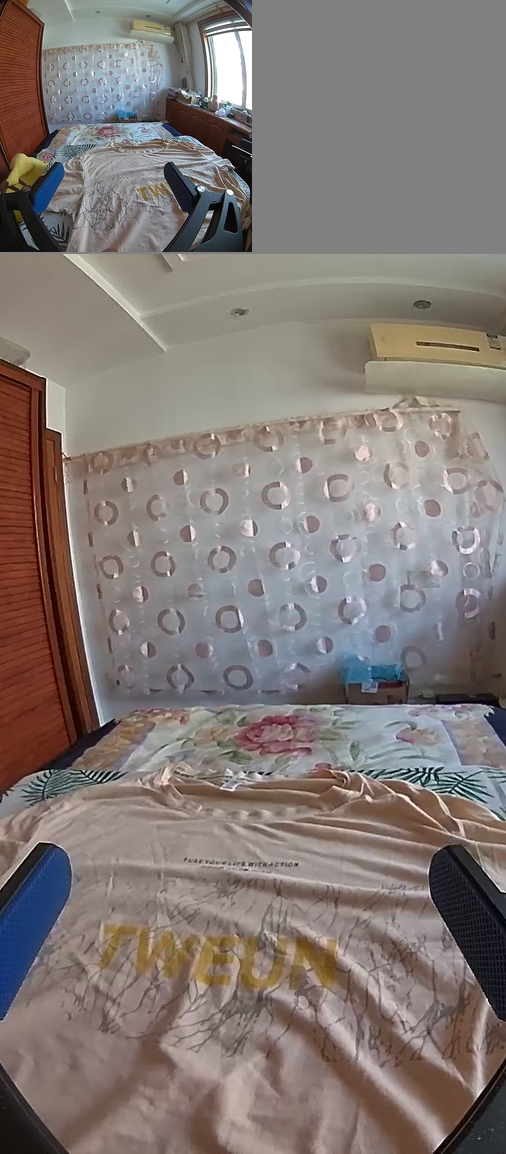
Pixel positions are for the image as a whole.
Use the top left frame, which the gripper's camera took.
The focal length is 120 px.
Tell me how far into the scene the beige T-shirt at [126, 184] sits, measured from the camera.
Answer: 30 centimetres
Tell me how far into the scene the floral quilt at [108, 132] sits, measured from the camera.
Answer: 133 centimetres
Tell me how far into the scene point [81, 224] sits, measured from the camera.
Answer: 17 centimetres
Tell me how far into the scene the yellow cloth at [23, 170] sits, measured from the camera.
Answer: 36 centimetres
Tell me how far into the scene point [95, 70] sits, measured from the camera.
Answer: 191 centimetres
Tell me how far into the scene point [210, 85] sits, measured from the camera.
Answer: 160 centimetres
